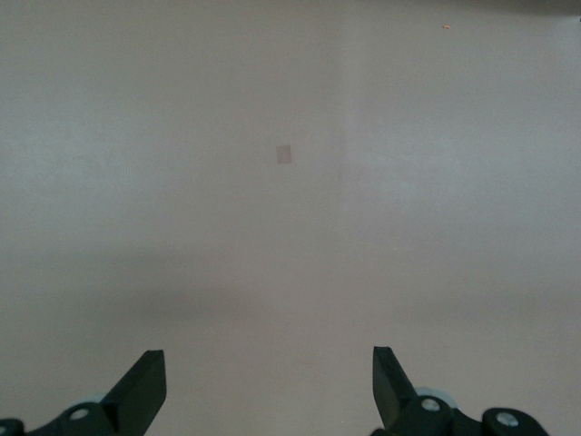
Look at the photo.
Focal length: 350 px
- Tell me the distance between the spot at pixel 51,230 and the spot at pixel 370,406.
[1] 0.285 metres [2] 1.328 metres [3] 2.868 metres [4] 0.615 metres
- 4
- Range to the spot at pixel 51,230?
[1] 0.980 metres [2] 0.565 metres
- 2
- Any idea how far the spot at pixel 59,188 is from the spot at pixel 339,115?
[1] 0.863 metres [2] 0.465 metres
- 2
- Where along the depth axis is the spot at pixel 94,143, counting from the camera?
[1] 1.037 metres [2] 0.556 metres
- 2
- camera to the spot at pixel 491,331 distance pls
[1] 0.142 metres [2] 0.610 metres [3] 0.294 metres
- 2
- distance from camera to the spot at pixel 89,154?
[1] 0.557 metres [2] 1.099 metres
- 1
